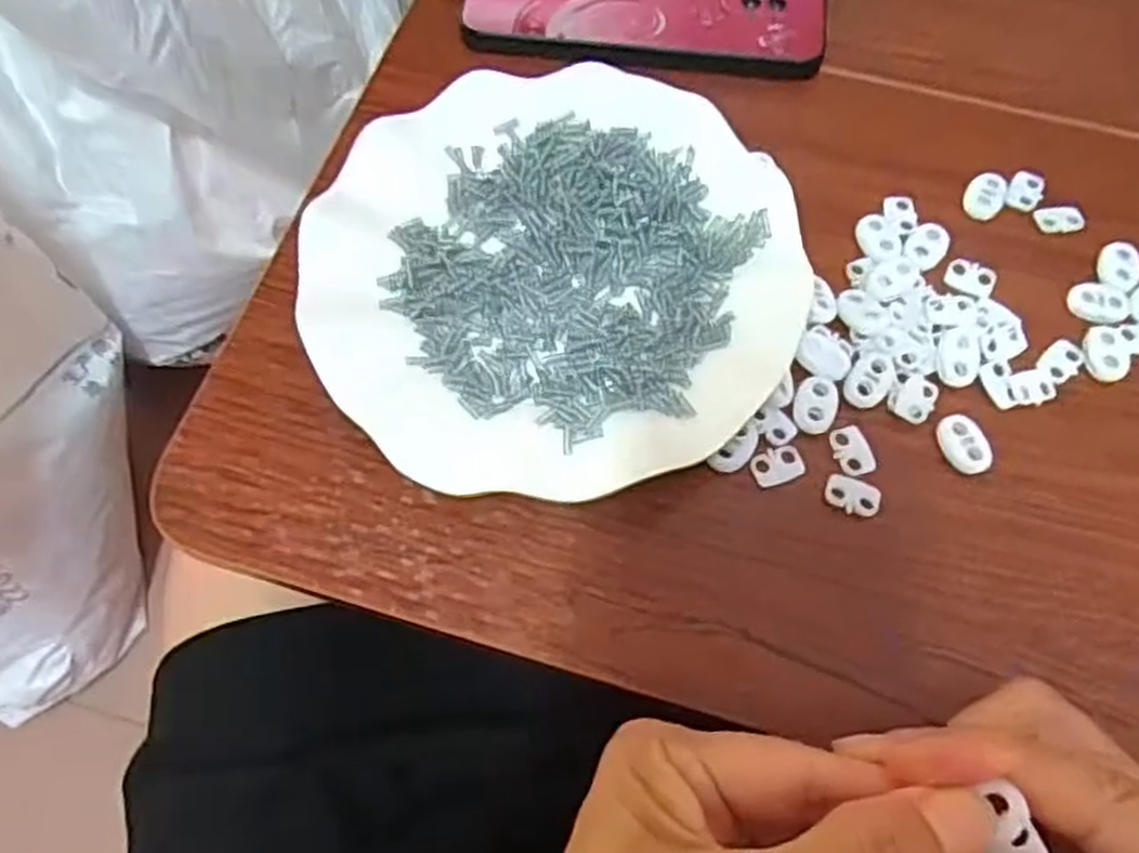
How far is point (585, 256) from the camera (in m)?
0.319
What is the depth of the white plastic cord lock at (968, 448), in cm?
30.8
